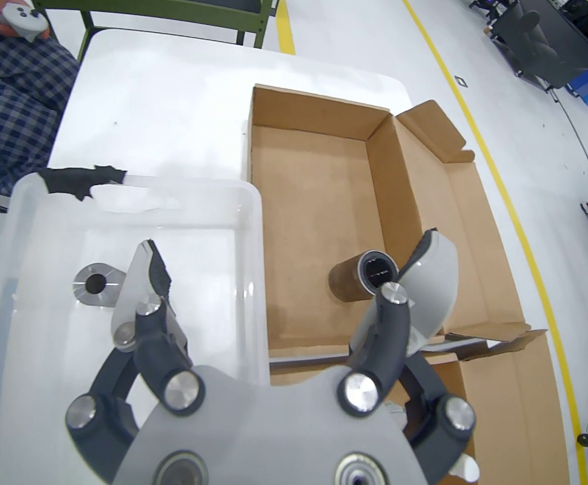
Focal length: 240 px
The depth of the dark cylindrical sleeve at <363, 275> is 26 centimetres.
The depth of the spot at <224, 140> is 34 centimetres.
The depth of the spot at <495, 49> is 253 centimetres.
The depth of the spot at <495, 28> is 252 centimetres.
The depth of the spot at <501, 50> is 260 centimetres.
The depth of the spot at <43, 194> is 18 centimetres.
